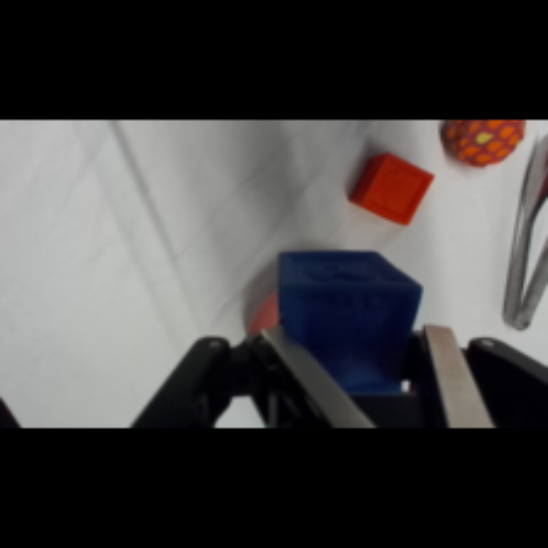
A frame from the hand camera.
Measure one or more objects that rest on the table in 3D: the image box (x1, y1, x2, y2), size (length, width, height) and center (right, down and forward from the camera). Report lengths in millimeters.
red cube: [350, 154, 435, 225]; [62, 58, 50]; [122, -92, 324] mm

